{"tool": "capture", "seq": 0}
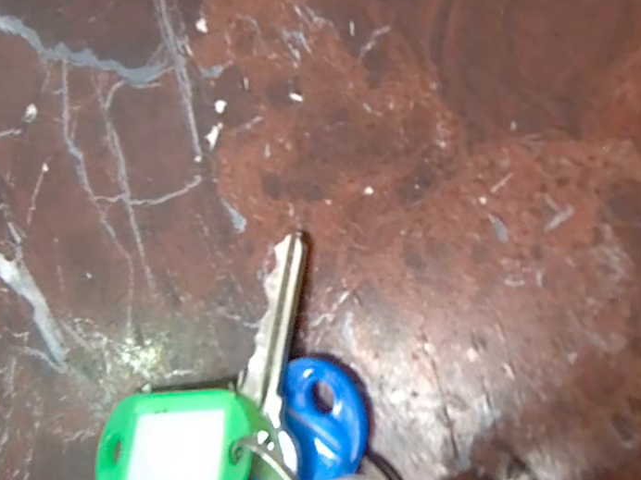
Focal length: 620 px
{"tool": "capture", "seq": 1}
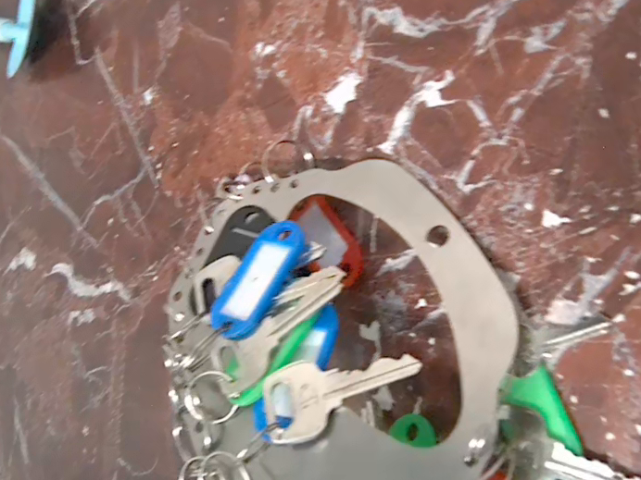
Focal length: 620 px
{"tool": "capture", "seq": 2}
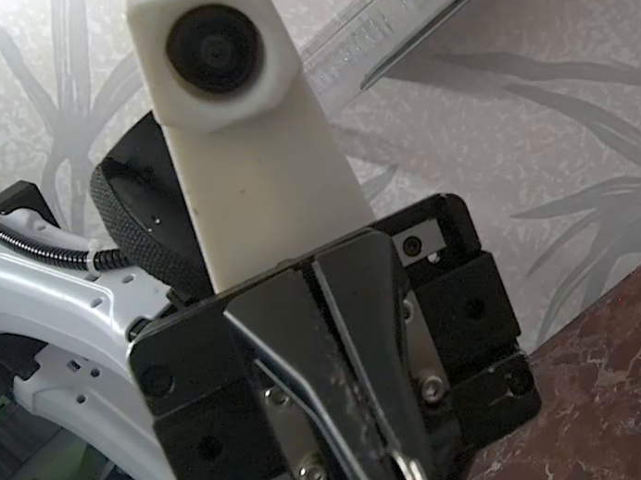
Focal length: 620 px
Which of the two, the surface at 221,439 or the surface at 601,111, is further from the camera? surface at 601,111
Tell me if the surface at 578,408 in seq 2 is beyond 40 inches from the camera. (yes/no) no
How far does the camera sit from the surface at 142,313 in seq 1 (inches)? 15.3
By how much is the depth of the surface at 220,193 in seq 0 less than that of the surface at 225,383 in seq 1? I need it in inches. 4.2
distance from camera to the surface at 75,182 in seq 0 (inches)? 6.2
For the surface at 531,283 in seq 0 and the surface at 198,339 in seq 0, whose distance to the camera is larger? surface at 198,339 in seq 0
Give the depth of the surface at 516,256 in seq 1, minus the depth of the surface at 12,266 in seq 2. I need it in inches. -7.9
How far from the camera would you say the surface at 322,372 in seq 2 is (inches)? 5.1
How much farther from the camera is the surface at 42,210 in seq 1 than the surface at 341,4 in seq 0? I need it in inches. 15.7
